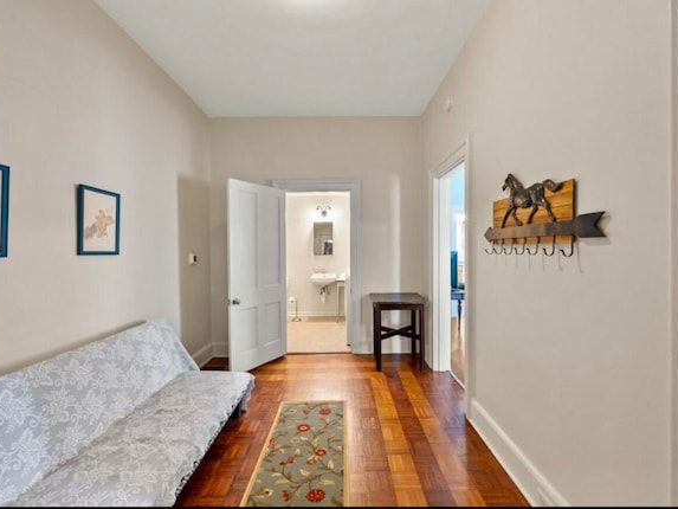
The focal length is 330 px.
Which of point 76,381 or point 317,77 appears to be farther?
point 317,77

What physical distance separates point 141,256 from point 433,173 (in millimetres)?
2780

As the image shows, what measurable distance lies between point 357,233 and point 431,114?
1.52 metres

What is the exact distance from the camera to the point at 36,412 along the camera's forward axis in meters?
1.41

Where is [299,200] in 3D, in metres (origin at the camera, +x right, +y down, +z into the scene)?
(-0.72, -1.01, 6.13)

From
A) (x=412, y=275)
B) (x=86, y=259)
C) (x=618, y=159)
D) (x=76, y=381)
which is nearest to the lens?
(x=618, y=159)

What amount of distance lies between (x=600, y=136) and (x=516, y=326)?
1003mm

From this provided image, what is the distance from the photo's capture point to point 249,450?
2.09 metres

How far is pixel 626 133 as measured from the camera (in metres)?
1.06

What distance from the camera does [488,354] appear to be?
2108 millimetres

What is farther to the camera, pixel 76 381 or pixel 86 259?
pixel 86 259

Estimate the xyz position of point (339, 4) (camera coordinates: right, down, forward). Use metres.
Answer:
(0.00, -1.59, 2.08)

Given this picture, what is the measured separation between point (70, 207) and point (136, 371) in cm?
103

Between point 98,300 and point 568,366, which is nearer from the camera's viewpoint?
point 568,366

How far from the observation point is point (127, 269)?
2385 mm

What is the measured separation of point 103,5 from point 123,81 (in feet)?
1.42

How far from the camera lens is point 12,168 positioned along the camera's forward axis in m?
1.53

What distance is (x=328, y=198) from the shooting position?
6122 mm

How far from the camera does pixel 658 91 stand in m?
0.95

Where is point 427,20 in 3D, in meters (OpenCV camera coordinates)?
(0.61, -1.61, 2.23)

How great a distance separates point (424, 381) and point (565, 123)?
8.16ft

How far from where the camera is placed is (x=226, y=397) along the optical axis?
7.03 feet

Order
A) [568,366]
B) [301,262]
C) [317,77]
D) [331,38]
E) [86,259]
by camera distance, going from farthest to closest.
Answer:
[301,262], [317,77], [331,38], [86,259], [568,366]
